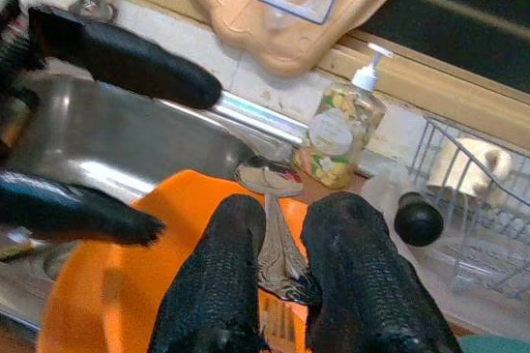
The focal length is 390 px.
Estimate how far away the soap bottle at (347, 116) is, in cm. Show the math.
Real size ~ 17.7 cm
Edges: (316, 179), (382, 47)
Size in pixels = sqrt((382 - 316)**2 + (179 - 47)**2) = 148 px
Depth = focal length * real size / size in pixels = 390 * 17.7 / 148 = 46.6 cm
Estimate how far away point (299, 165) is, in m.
0.525
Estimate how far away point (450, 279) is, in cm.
36.8
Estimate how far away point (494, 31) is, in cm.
59.9
